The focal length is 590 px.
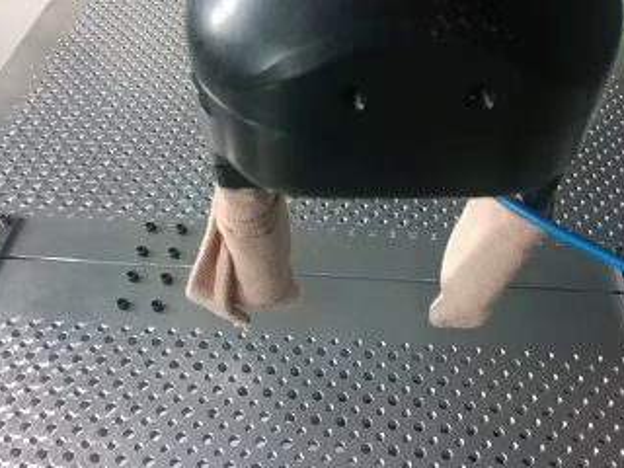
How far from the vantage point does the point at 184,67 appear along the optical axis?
76.5 cm

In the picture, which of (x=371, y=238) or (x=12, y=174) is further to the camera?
(x=12, y=174)

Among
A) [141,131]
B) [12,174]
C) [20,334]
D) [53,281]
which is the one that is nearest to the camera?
[20,334]

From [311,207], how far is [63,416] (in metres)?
0.289

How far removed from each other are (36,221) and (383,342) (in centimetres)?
36.0

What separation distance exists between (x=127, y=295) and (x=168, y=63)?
0.361m

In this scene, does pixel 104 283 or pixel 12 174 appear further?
pixel 12 174

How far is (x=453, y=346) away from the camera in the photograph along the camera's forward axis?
494 millimetres

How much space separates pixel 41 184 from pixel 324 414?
388 millimetres

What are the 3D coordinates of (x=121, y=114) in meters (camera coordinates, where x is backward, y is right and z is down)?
(-0.705, -0.220, -0.139)

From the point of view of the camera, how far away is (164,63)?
772mm

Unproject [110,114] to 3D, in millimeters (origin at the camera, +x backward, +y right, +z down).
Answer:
(-706, -234, -139)

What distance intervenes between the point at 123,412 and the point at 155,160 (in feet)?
0.943

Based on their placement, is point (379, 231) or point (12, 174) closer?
point (379, 231)

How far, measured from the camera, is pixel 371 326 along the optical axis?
50.8cm

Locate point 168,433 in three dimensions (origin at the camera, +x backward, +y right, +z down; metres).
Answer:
(-0.452, -0.109, 0.152)

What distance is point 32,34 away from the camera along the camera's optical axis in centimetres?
82.3

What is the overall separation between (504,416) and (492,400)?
0.048 feet

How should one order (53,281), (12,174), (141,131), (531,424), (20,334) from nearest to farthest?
(531,424)
(20,334)
(53,281)
(12,174)
(141,131)

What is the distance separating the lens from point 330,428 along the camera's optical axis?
451mm

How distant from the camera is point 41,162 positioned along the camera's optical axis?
65.2 centimetres

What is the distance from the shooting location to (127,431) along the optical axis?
457 mm

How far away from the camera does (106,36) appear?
2.680 ft
